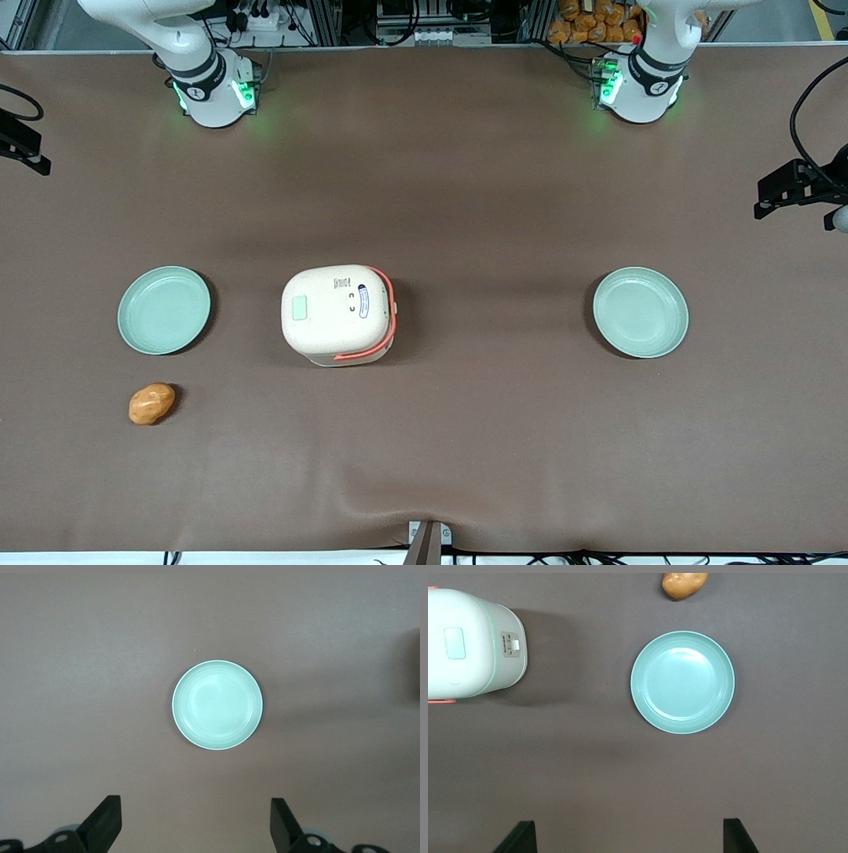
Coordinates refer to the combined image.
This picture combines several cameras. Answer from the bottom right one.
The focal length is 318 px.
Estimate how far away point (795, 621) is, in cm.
60.0
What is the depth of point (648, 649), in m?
0.60
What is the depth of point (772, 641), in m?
0.61
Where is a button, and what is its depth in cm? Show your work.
Position in the image: (454, 643)
Edges: (452, 628), (457, 659)
Apparent span = sqrt((457 - 452)^2 + (659 - 628)^2) = 31 px
True span ≈ 4.5 cm
Distance from the camera = focal length * true span / apparent span = 318 * 4.5 / 31 = 46.2 cm
